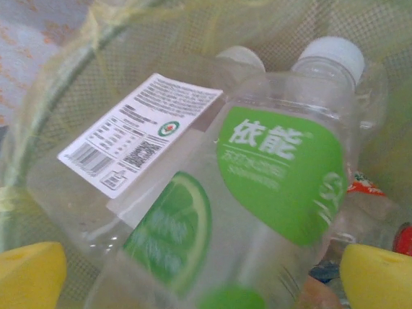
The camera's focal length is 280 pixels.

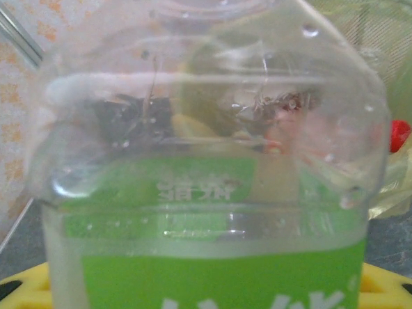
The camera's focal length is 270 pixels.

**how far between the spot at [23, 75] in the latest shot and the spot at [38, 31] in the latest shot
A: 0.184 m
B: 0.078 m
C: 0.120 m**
C

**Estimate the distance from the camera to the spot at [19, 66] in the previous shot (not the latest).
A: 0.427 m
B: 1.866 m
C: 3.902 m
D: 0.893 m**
A

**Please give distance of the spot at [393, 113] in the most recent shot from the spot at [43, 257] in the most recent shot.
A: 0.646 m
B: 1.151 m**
A

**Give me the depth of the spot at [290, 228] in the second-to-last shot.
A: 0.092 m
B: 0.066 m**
A

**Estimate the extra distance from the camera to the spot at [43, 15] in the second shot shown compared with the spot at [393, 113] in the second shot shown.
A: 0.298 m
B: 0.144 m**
A

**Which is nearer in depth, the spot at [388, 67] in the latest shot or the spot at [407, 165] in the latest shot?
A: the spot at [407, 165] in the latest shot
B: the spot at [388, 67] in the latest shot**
A

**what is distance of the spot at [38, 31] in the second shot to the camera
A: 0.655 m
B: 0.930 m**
A

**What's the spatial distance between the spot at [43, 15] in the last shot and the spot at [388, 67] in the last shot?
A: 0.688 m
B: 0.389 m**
A

